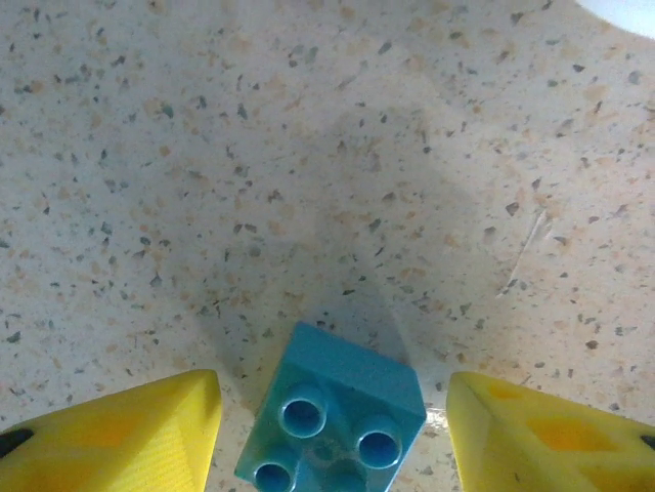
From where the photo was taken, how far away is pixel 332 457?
3.16 inches

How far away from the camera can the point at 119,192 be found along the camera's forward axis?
9.4 cm

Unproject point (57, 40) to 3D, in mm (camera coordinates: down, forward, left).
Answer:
(-46, 88, 60)

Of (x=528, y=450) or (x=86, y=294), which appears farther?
(x=86, y=294)

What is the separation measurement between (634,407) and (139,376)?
0.405ft

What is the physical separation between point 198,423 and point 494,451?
0.185 ft

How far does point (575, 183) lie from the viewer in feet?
0.280

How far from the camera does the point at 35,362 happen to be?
106 mm

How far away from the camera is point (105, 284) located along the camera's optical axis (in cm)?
9.9

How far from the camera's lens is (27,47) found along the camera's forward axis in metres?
0.089

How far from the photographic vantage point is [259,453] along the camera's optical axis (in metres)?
0.079

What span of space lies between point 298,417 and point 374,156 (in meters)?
0.056

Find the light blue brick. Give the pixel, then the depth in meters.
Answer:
[333, 415], 0.078 meters

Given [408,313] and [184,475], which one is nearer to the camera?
[184,475]

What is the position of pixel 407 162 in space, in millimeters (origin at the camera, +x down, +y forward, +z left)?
(-18, 87, -18)

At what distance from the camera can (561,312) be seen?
9.1 centimetres

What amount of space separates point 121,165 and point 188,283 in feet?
0.104
